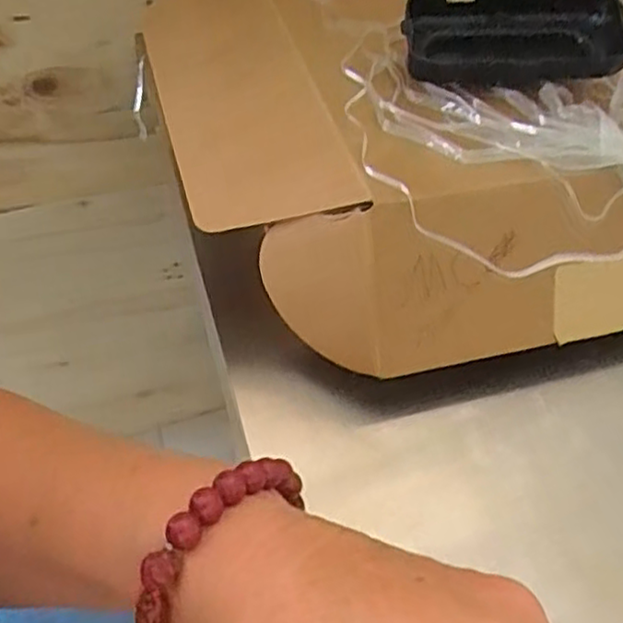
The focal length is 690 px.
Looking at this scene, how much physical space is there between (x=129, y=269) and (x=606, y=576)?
58.6cm

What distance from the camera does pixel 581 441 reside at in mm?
354

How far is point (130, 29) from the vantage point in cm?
50.5

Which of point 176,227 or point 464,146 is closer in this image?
point 464,146

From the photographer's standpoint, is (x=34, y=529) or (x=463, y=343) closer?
(x=34, y=529)

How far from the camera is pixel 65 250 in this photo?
69.9cm

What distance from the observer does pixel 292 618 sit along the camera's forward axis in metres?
0.183

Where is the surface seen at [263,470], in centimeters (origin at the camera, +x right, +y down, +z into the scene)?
(-1.6, 5.1, 22.9)

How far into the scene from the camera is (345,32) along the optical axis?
0.375 m

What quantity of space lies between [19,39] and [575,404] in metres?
0.441

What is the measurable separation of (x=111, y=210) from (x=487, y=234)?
0.452 metres

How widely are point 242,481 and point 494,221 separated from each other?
0.560 feet

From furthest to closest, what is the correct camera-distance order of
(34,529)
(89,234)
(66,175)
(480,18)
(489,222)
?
(89,234) → (66,175) → (480,18) → (489,222) → (34,529)

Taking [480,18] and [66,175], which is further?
[66,175]

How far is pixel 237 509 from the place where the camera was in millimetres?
212

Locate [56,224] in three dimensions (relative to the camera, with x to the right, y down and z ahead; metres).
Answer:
(-0.247, -0.084, 0.654)

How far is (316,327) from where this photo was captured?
331 mm

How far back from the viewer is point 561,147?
0.318 m

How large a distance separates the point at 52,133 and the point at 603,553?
49.3 centimetres

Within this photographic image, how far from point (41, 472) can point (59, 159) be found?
408mm

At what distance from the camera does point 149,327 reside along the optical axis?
0.872 metres

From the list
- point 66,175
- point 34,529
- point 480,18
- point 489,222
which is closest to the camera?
point 34,529

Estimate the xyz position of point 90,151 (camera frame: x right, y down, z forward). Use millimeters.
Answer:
(-196, -142, 596)
